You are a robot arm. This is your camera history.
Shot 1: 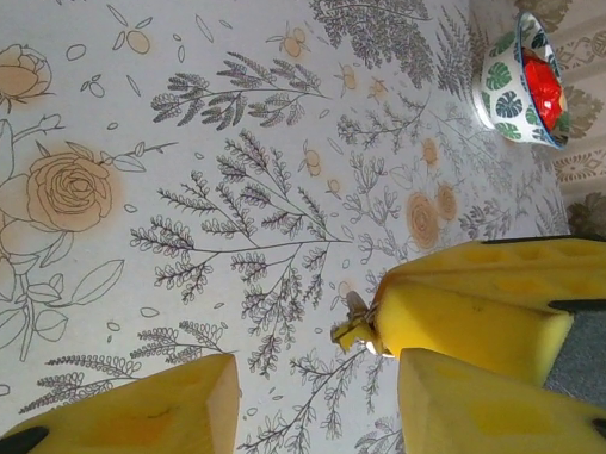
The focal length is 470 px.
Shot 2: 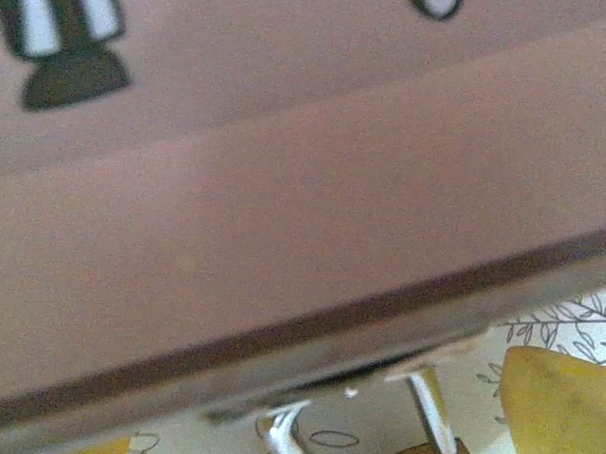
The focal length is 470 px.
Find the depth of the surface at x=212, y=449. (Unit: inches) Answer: Looks like 4.2 inches.
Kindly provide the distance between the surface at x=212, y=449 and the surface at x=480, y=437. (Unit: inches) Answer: Looks like 2.4 inches.
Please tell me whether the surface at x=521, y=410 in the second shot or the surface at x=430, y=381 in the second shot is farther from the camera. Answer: It's the surface at x=430, y=381 in the second shot.
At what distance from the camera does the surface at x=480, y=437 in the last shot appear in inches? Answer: I'd estimate 4.3 inches.
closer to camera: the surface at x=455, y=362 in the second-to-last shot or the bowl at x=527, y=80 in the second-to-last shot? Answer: That's the surface at x=455, y=362 in the second-to-last shot.
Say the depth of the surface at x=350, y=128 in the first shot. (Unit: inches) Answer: 10.5 inches.
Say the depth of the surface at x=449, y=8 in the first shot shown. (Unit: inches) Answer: About 15.9 inches.
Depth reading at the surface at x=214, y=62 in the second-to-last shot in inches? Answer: I'd say 7.9 inches.
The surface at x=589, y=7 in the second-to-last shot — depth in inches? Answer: That's 21.4 inches.
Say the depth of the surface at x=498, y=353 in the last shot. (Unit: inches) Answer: 4.4 inches.
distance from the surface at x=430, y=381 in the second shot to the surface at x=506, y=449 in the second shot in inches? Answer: Estimated: 1.0 inches.
